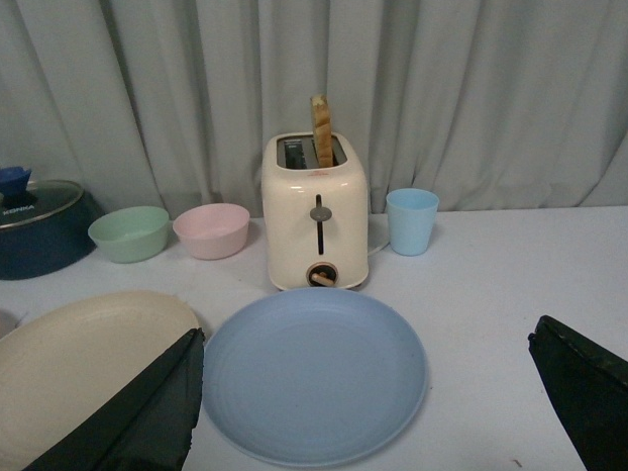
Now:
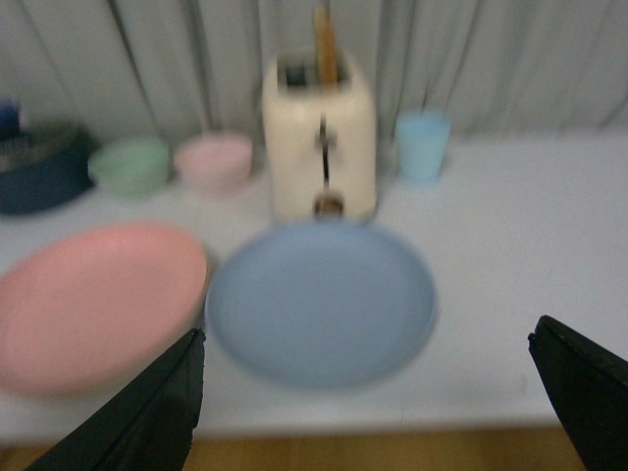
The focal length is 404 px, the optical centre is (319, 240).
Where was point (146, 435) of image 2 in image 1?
on the gripper
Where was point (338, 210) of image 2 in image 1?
[332, 281]
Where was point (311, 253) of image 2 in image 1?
[304, 322]
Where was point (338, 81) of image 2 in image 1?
[333, 160]
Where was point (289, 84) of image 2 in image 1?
[287, 161]
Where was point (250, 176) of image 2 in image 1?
[247, 245]
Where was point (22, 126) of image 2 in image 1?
[29, 192]
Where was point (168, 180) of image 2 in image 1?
[166, 247]
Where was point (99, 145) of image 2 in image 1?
[101, 210]
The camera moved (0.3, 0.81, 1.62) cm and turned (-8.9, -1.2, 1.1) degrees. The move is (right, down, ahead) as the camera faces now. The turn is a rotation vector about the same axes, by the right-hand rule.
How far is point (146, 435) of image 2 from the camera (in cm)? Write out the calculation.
Match in image 1: it moves with the camera, so can't triangulate
Depth by eye ≈ 7.7 cm
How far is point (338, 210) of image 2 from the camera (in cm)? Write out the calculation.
Match in image 1: (332, 281)
Lens distortion: small
With the camera's turn undone = (332, 281) rotated by (8.9, 1.2, -1.1) degrees = (341, 218)
Disparity in y = 218 - 210 = 8 px, too small to triangulate
Depth by eye ≈ 49.1 cm
